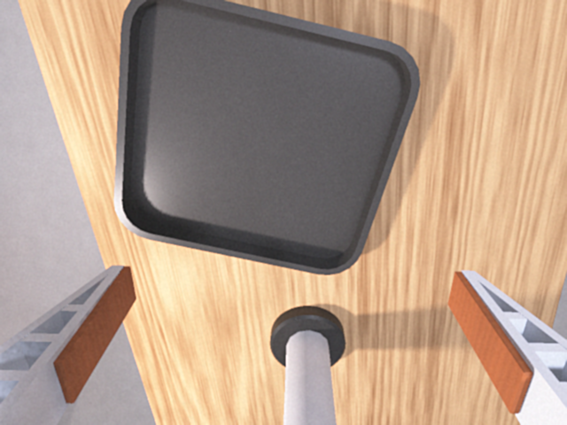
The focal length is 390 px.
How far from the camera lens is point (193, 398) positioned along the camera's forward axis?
0.528 metres

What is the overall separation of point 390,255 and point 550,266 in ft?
0.575

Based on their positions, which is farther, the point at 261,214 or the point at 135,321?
the point at 135,321

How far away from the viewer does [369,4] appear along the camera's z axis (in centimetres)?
32.4

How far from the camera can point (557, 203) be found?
1.287 feet

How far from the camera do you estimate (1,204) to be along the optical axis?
1467 mm

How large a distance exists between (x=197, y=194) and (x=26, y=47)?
1216mm

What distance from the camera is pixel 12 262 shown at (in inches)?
61.98

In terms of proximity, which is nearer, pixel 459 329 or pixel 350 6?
pixel 350 6

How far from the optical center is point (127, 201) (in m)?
0.392

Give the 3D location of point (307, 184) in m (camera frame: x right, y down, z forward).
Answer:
(0.024, -0.028, 0.389)

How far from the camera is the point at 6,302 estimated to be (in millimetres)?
1661

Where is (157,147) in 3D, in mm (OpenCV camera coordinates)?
(-123, -64, 378)

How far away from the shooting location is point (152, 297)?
0.458 metres

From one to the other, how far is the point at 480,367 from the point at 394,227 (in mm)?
236

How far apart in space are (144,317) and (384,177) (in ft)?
1.072

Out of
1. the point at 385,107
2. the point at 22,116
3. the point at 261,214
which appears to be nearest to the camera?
the point at 385,107

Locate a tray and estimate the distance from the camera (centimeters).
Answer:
(256, 132), 36.9 centimeters
